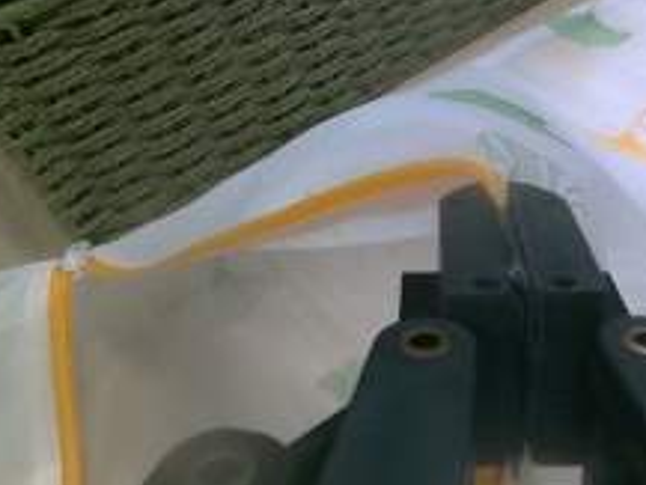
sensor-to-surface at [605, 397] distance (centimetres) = 6.5
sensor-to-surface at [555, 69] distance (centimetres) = 33.8
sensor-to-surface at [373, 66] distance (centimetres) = 34.6
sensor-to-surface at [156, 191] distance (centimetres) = 32.4
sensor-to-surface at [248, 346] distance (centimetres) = 25.4
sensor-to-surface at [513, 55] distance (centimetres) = 35.7
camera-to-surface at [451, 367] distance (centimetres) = 6.6
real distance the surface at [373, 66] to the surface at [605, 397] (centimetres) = 30.2
